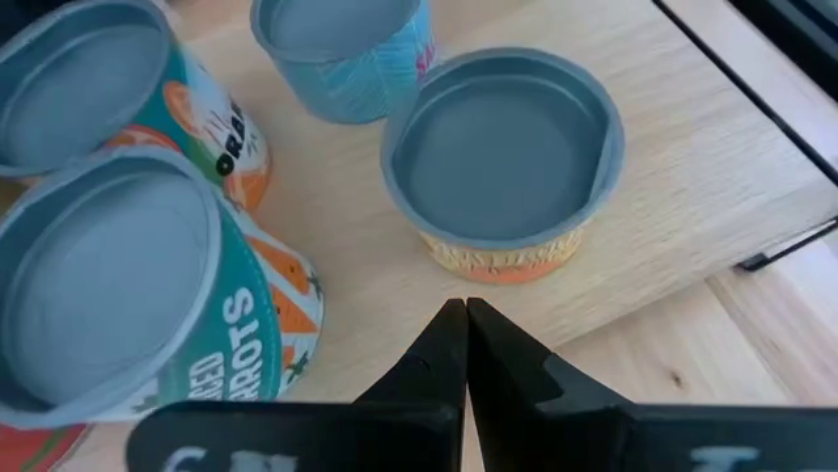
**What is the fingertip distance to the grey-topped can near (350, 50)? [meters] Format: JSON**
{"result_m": 0.094}

